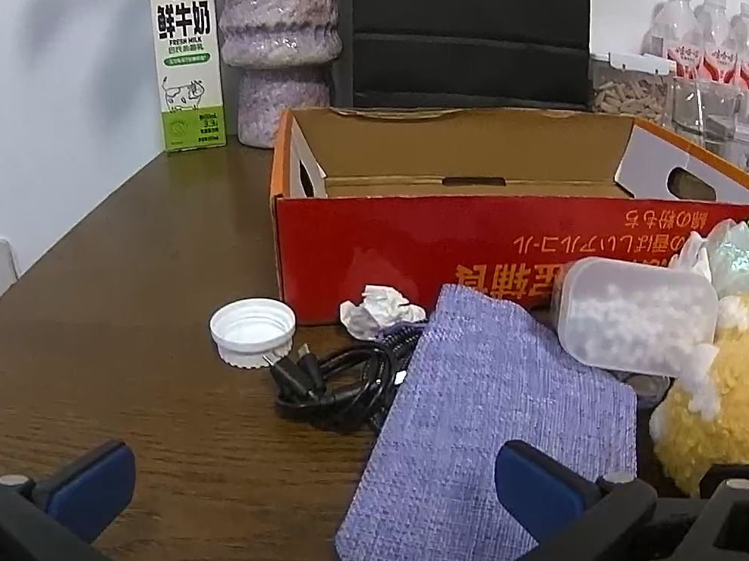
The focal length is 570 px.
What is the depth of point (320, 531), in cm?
18.6
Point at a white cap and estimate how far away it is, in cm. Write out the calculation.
Pixel: (250, 330)
Edges: (212, 338), (294, 327)
Size in the image = sqrt((294 - 212)**2 + (338 - 327)**2) = 83 px
Real size ~ 3.9 cm
Depth = focal length * real size / size in the image = 570 * 3.9 / 83 = 26.8 cm
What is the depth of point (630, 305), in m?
0.204
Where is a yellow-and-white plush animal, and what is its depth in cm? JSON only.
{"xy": [739, 402], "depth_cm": 15.2}
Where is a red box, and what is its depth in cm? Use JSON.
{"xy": [410, 200], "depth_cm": 25.7}
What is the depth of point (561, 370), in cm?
21.3
